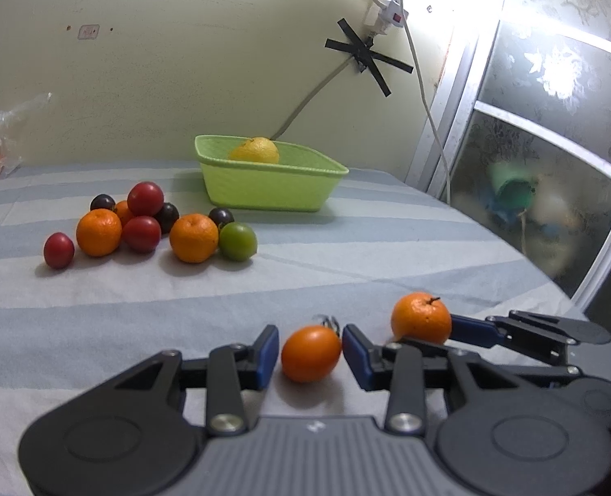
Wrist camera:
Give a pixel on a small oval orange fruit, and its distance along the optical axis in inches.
(311, 354), 5.2 inches

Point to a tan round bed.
I can't answer that: there isn't a tan round bed in the photo.

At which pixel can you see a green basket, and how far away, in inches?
(268, 185), 11.9 inches

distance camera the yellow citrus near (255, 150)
roughly 13.3 inches

